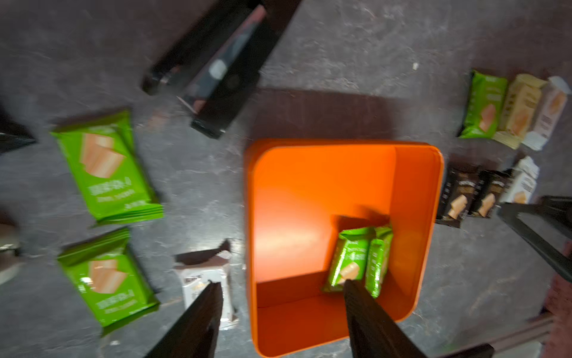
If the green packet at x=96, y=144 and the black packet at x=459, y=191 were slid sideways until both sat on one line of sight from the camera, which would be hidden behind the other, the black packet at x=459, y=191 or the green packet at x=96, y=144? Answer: the black packet
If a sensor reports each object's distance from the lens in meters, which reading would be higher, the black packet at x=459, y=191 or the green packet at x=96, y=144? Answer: the black packet
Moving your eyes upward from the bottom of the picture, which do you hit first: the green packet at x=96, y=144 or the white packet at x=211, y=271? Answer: the white packet
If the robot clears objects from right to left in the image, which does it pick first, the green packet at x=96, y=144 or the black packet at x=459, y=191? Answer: the black packet
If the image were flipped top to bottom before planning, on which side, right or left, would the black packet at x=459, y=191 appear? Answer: right
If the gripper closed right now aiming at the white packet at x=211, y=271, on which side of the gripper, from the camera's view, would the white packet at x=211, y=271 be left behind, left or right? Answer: left
